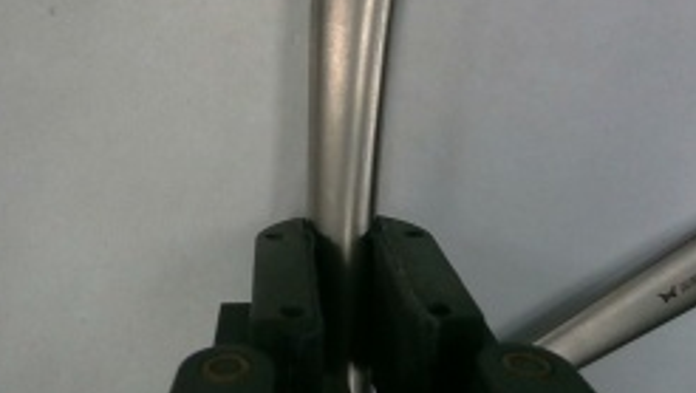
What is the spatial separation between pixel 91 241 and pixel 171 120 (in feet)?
0.085

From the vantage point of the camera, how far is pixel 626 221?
0.120 m

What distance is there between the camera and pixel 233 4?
10.7cm

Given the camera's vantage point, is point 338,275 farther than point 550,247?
No

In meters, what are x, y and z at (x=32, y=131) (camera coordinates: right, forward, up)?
(-0.055, 0.103, 0.011)

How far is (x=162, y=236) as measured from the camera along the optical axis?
0.354 ft

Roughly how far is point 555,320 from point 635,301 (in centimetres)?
1.5

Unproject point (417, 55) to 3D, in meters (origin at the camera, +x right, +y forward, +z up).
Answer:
(0.012, 0.111, 0.025)

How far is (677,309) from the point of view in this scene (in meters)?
0.120

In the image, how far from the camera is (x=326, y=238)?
0.317 feet

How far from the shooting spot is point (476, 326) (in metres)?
0.071

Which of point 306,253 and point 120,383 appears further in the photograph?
point 120,383

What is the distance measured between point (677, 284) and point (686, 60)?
0.136 ft

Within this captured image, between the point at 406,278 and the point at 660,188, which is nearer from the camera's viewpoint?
the point at 406,278

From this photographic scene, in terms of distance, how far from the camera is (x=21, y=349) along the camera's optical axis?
10.5cm

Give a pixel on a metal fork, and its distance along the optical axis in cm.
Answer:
(349, 100), 9.8 cm

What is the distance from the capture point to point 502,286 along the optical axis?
11.8cm
